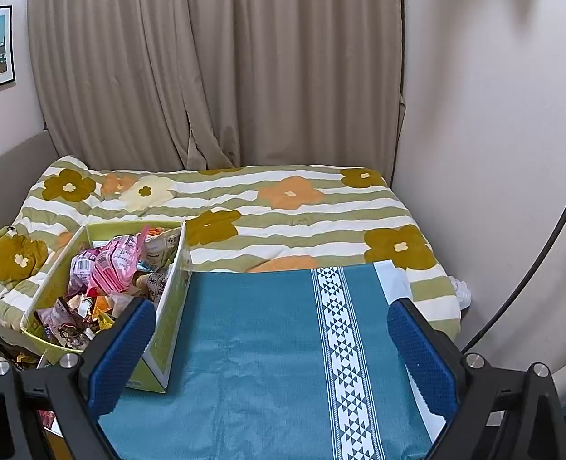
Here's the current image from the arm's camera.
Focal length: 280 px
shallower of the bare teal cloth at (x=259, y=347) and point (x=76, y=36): The bare teal cloth at (x=259, y=347).
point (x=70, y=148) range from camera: 136.1 cm.
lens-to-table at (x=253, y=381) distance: 40.0 cm.
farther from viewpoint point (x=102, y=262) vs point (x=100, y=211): Point (x=100, y=211).
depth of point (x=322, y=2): 107.0 cm.
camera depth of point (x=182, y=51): 112.9 cm.
